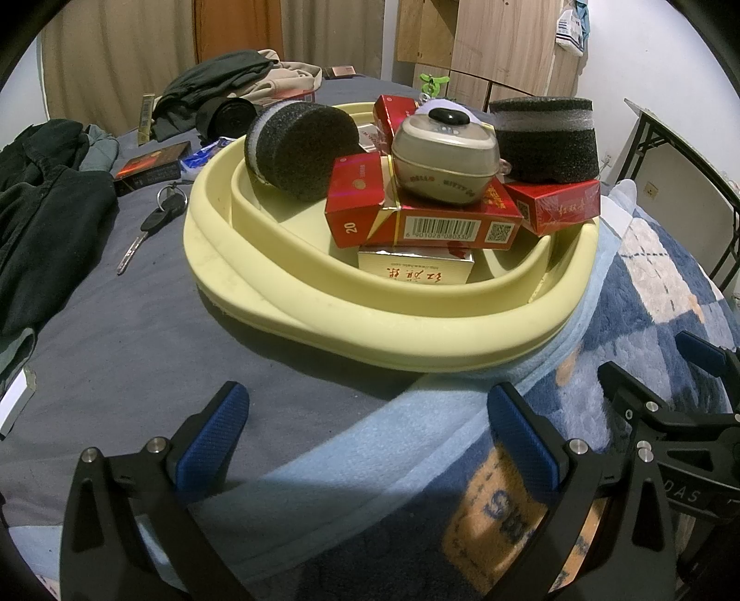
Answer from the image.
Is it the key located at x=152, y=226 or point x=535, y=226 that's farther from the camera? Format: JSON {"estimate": "key located at x=152, y=226"}
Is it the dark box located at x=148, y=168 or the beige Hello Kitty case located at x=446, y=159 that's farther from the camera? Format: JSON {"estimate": "dark box"}
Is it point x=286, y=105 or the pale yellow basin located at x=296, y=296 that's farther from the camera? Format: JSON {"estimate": "point x=286, y=105"}
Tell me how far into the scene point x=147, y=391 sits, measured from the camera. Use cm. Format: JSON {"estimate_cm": 10}
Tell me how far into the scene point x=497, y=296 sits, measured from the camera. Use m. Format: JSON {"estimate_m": 0.11}
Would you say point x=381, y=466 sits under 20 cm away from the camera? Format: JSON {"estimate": true}
